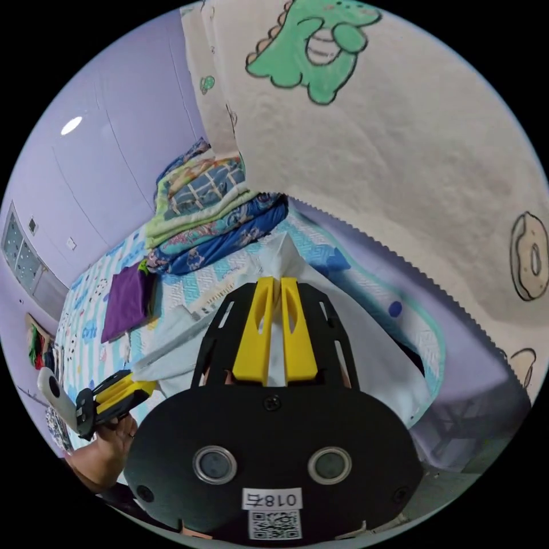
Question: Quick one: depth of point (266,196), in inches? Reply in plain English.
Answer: The range from the camera to point (266,196) is 23.6 inches.

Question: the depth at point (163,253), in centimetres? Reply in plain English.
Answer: Point (163,253) lies at roughly 49.7 centimetres from the camera.

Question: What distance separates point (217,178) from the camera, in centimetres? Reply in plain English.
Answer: Point (217,178) lies at roughly 55.4 centimetres from the camera.

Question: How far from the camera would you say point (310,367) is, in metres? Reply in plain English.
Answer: The z-distance from the camera to point (310,367) is 0.061 metres.

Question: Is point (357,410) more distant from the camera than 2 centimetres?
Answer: Yes.

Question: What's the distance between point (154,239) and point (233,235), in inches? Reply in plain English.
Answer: The estimated distance from point (233,235) to point (154,239) is 12.0 inches.

